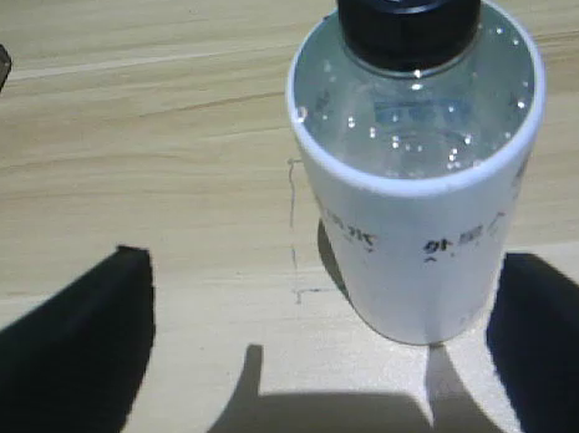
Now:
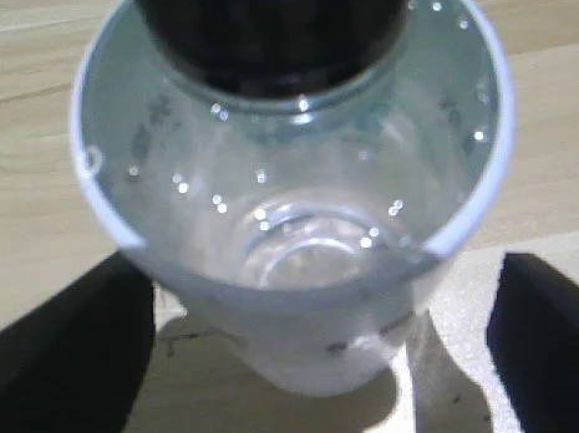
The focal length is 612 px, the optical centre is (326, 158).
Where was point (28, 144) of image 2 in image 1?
[198, 142]
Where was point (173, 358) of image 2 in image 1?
[300, 305]
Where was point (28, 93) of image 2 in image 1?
[200, 105]
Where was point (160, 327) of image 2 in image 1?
[291, 281]
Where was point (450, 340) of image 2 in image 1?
hidden
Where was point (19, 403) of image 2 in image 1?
on the gripper
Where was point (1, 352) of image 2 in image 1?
on the gripper
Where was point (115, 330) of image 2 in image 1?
on the gripper
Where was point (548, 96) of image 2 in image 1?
out of view
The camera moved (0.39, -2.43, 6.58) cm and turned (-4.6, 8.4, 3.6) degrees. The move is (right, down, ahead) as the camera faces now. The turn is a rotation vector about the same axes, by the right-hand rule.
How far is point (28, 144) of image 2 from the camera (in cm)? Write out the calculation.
In image 1: (198, 142)
Lens distortion: small
Without the rotation = (198, 142) rotated by (4.6, -8.4, -3.6) degrees = (97, 102)
Parallax in x = 97 - 28 = 69 px
Pixels from centre = 97 - 326 = -229 px
Depth = (focal length · move right - pixels from centre · move ahead) / parallax = (612 · 0.39 - (-229) · 6.58) / 69 = (238.68 - (-1506.82)) / 69 = 1745.5 / 69 = 25.3 cm
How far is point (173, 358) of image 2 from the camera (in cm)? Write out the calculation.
In image 1: (300, 305)
Lens distortion: small
Without the rotation = (300, 305) rotated by (4.6, -8.4, -3.6) degrees = (218, 260)
Parallax in y = 260 - 358 = -98 px
Pixels from centre = 260 - 158 = 102 px
Depth = (focal length · move down - pixels from centre · move ahead) / parallax = (612 · (-2.43) - 102 · 6.58) / (-98) = (-1487.16 - 671.16) / (-98) = -2158.32 / (-98) = 22.0 cm
